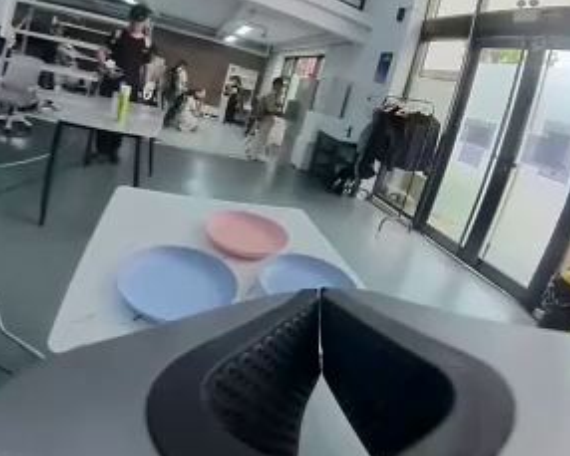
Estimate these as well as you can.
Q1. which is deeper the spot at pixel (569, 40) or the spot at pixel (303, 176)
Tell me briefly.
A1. the spot at pixel (303, 176)

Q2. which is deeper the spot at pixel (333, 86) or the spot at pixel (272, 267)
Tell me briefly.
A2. the spot at pixel (333, 86)

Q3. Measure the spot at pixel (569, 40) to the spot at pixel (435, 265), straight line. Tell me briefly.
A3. Just about 2.51 meters.

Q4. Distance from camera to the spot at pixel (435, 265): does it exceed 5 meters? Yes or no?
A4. No

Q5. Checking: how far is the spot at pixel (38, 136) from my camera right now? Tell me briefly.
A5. Around 2.94 meters.

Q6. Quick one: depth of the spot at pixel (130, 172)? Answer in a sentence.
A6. I'd say 2.96 meters.

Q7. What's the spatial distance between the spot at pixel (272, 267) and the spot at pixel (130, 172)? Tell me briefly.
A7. Best guess: 2.75 meters.

